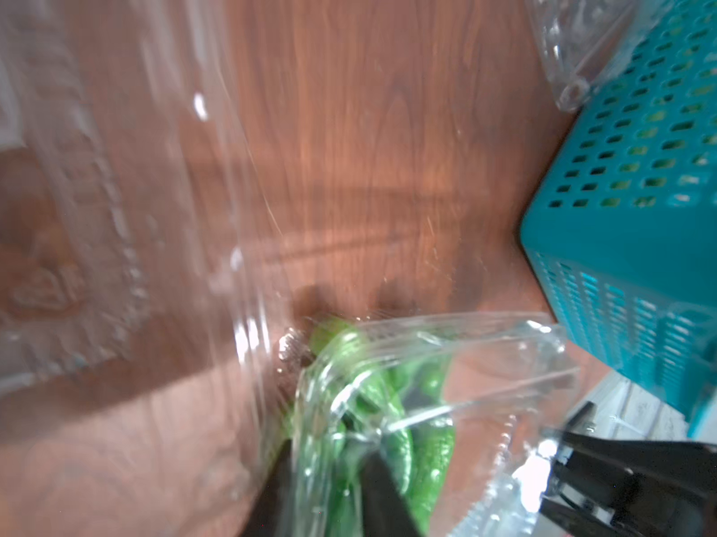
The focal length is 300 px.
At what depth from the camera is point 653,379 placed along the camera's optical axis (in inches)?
9.15

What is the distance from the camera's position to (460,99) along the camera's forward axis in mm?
145

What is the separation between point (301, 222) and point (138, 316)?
2.37 inches

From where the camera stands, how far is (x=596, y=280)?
0.184 meters

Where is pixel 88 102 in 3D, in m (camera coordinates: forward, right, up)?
(0.068, -0.066, 0.038)

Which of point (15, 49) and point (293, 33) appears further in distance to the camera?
point (293, 33)

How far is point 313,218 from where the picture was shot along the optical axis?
114 mm

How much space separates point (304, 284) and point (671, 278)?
0.171m

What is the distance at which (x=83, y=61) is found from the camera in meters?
0.066

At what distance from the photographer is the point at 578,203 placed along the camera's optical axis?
0.623 feet

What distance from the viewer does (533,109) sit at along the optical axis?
0.598 feet

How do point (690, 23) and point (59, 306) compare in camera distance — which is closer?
point (59, 306)

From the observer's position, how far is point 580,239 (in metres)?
0.181

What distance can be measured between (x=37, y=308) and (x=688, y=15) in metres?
0.353

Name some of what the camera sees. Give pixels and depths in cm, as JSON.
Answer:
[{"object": "teal basket", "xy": [652, 232], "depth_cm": 15.8}]

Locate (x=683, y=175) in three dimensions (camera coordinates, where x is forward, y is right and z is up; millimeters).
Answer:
(160, 156, 42)

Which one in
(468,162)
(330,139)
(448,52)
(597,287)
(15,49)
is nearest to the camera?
(15,49)

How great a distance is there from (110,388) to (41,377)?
1.7cm
